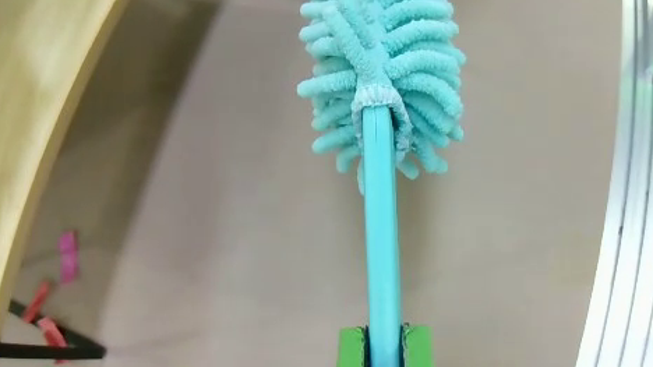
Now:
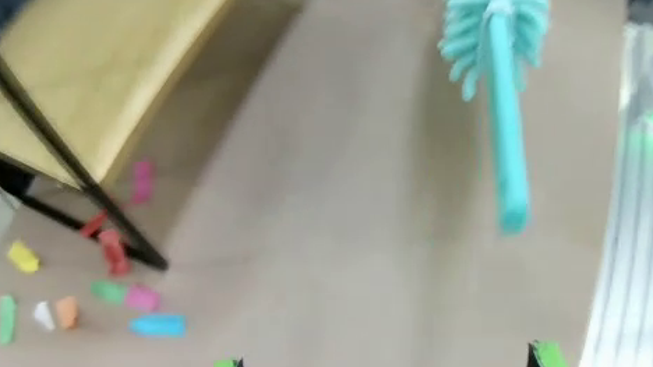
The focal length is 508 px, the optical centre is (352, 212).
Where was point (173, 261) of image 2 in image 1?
[110, 346]
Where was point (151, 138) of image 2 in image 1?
[71, 204]
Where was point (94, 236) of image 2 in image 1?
[34, 322]
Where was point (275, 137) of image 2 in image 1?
[195, 188]
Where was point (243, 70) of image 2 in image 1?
[155, 104]
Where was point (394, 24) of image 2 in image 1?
hidden
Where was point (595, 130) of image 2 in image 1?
[585, 124]
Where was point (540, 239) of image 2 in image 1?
[514, 283]
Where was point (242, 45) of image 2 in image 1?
[152, 71]
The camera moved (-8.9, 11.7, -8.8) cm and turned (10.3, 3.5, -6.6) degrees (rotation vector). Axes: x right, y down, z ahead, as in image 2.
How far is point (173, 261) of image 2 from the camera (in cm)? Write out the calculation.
Same point in image 1: (110, 346)
Lens distortion: too large to triangulate
Depth ≈ 46.0 cm
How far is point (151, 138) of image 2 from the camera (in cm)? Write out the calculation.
Same point in image 1: (71, 204)
Lens distortion: too large to triangulate
Depth ≈ 51.5 cm
